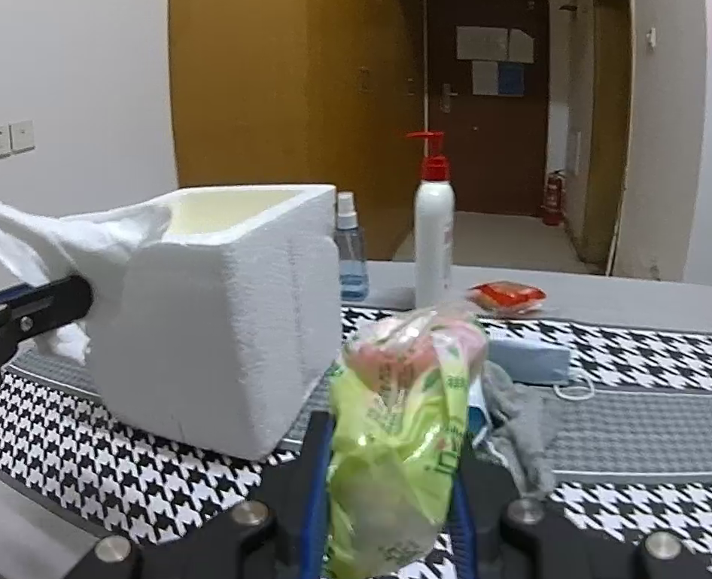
Is the green plastic bag at pixel 400,434 more distant from the camera than 4.3 cm?
A) Yes
B) No
A) Yes
Between the tissue at pixel 62,239 and the houndstooth cloth at pixel 686,502, what's closest to the camera?
A) the tissue
B) the houndstooth cloth
A) the tissue
please estimate depth for the red packet at pixel 509,297
A) 27.6 cm
B) 49.8 cm
B) 49.8 cm
